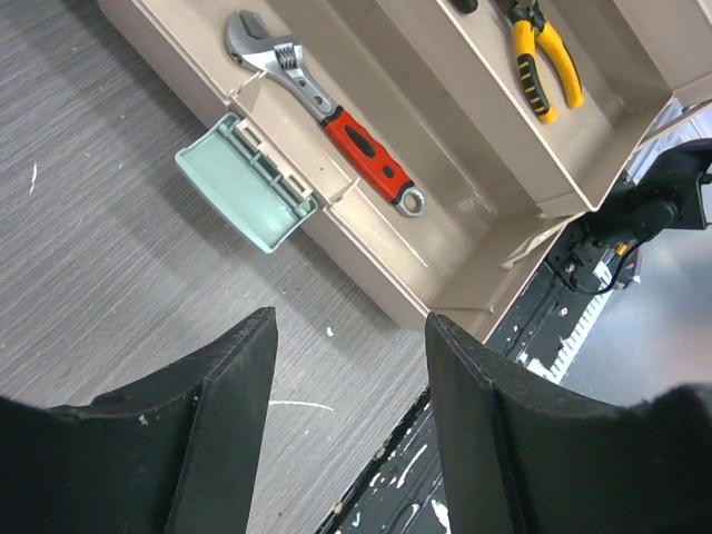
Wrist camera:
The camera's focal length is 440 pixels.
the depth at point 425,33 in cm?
31.7
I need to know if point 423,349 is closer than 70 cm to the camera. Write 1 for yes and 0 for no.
1
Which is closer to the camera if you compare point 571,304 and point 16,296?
point 16,296
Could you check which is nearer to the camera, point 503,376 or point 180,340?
point 503,376
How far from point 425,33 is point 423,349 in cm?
29.0
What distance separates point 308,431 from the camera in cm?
39.6
